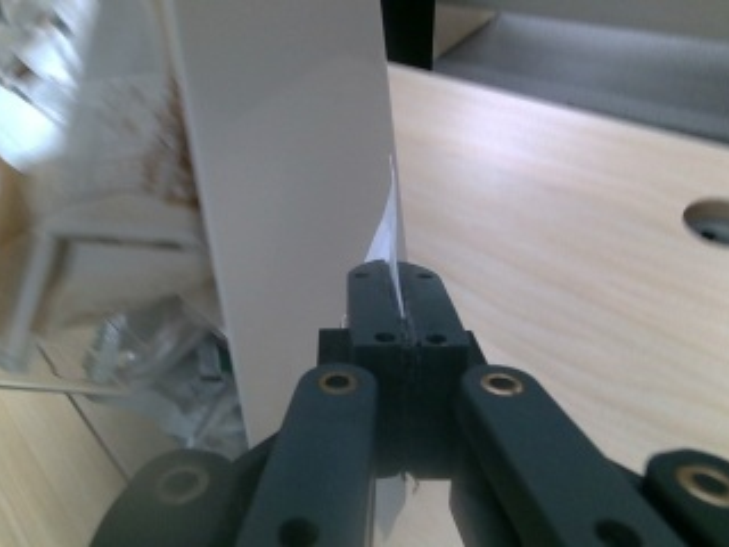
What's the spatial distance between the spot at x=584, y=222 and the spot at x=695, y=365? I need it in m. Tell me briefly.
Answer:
Just about 0.124 metres.
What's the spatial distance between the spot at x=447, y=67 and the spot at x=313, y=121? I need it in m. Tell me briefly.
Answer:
Just about 2.072 metres.
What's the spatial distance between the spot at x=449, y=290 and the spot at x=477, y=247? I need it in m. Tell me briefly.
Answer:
Just about 0.045 metres.
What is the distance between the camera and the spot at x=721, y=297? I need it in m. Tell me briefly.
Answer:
It's roughly 0.304 metres from the lens.
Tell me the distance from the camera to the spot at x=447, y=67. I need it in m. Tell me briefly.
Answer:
2.036 metres.
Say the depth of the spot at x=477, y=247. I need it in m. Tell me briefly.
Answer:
0.362 metres, roughly.
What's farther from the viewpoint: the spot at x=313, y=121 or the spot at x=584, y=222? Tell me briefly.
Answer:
The spot at x=584, y=222, by depth.
